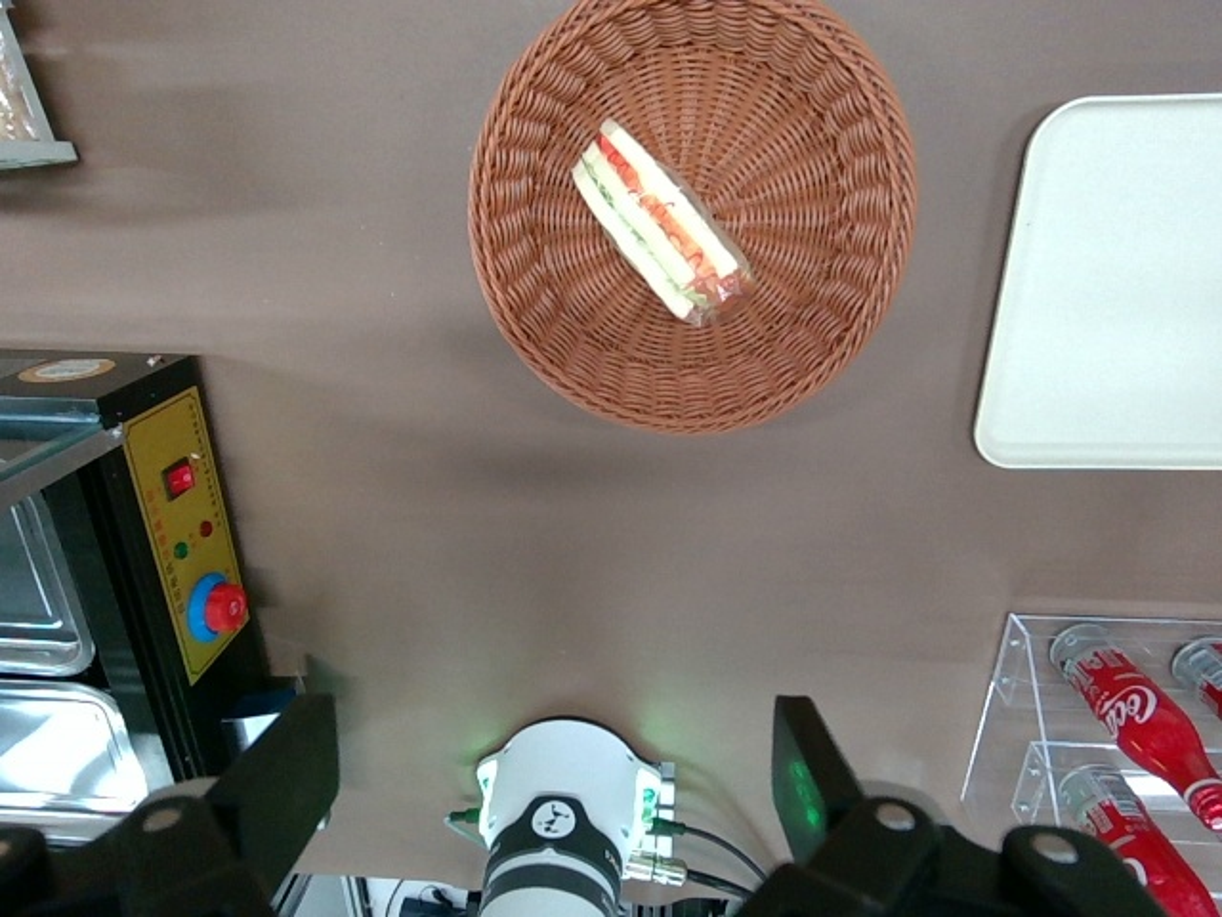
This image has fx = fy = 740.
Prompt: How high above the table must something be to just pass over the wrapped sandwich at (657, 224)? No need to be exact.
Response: Approximately 5 inches

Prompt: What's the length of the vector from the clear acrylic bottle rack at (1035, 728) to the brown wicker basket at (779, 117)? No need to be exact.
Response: Approximately 24 inches

